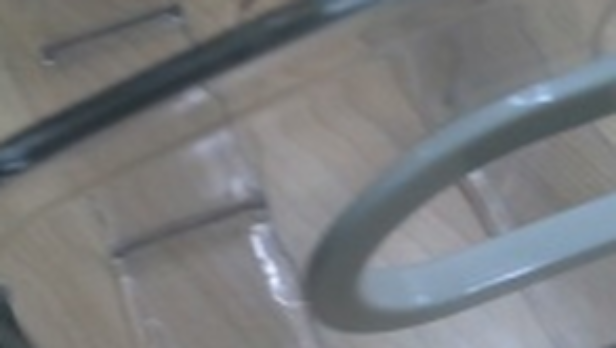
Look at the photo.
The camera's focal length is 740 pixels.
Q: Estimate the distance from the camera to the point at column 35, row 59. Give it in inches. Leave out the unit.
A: 9.8
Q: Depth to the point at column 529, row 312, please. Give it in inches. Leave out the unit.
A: 7.5
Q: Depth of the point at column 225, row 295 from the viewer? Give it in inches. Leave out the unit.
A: 7.7
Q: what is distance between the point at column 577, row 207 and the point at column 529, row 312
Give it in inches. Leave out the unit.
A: 1.2
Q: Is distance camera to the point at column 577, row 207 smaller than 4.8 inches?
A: no
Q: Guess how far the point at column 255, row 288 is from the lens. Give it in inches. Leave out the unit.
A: 7.8
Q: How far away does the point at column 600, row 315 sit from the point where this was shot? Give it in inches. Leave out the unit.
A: 7.4
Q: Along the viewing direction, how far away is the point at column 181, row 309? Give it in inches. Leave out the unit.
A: 7.7
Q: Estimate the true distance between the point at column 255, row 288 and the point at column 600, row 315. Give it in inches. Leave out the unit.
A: 3.5
